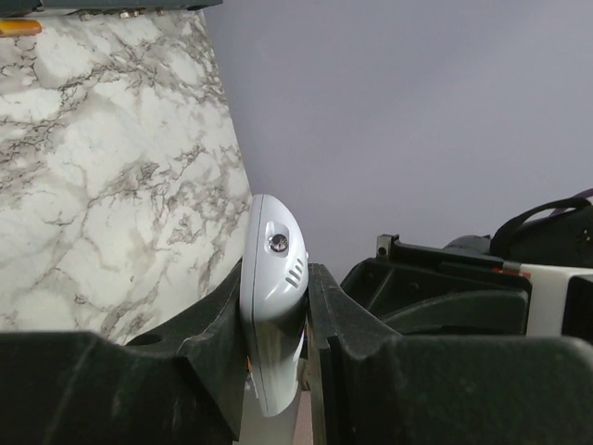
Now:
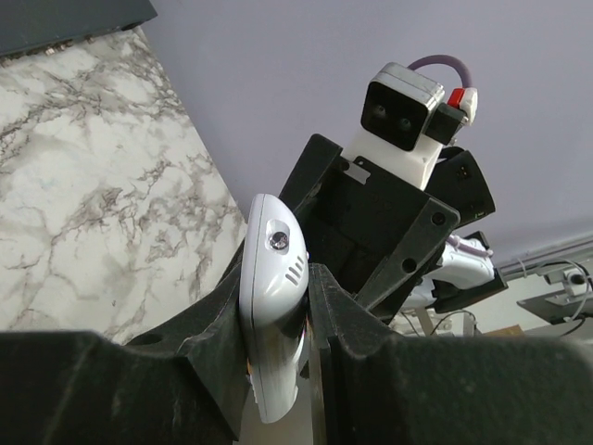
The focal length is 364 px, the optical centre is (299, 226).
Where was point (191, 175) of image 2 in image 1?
[220, 166]
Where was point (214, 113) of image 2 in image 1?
[253, 110]
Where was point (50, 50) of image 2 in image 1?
[125, 14]
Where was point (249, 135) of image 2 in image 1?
[283, 139]
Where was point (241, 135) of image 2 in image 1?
[274, 137]
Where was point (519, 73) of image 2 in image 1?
[556, 139]
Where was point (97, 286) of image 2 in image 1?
[120, 258]
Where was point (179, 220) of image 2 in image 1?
[203, 207]
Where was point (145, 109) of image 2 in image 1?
[192, 91]
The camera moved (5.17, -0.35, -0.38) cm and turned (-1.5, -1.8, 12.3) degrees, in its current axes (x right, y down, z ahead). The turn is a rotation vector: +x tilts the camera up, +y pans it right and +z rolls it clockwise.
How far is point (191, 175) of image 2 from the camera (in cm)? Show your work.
In image 1: (220, 166)
Lens distortion: small
With the camera's turn undone = (220, 166) rotated by (1.5, 1.8, -12.3) degrees = (220, 174)
Parallax in x = 220 - 191 = 29 px
Pixels from centre = 220 - 299 = -79 px
Depth = (focal length * move right - pixels from centre * move ahead) / parallax = (364 * 5.17 - (-79) * (-0.38)) / 29 = (1881.88 - 30.02) / 29 = 1851.86 / 29 = 63.9 cm
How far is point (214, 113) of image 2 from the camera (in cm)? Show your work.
In image 1: (253, 110)
Lens distortion: small
With the camera's turn undone = (253, 110) rotated by (1.5, 1.8, -12.3) degrees = (239, 111)
Parallax in x = 239 - 214 = 25 px
Pixels from centre = 239 - 299 = -60 px
Depth = (focal length * move right - pixels from centre * move ahead) / parallax = (364 * 5.17 - (-60) * (-0.38)) / 25 = (1881.88 - 22.8) / 25 = 1859.08 / 25 = 74.4 cm
